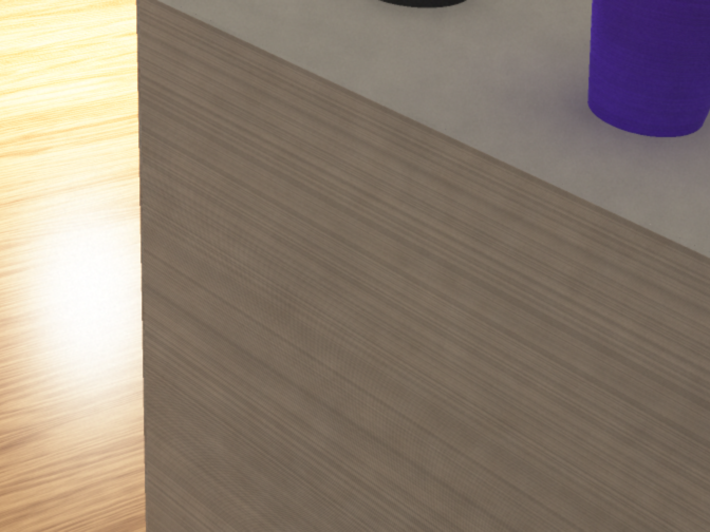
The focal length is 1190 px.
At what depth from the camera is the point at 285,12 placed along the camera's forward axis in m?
0.652

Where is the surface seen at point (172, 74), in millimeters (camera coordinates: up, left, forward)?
(108, 103, 667)

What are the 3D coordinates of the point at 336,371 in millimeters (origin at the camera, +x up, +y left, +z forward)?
(-59, 10, 669)

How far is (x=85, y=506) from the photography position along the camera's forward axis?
1.006 meters

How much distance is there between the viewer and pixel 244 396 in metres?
0.741

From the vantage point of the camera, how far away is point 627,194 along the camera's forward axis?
51.5 centimetres

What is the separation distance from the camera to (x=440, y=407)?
622 millimetres

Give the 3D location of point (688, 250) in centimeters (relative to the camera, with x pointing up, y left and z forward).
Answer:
(0.6, -13.5, 48.4)

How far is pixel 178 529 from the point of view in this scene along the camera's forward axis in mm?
866

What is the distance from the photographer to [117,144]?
5.017ft

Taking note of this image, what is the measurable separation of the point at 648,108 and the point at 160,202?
0.308 metres

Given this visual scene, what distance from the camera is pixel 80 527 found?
0.986m

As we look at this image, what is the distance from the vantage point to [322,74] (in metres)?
0.590
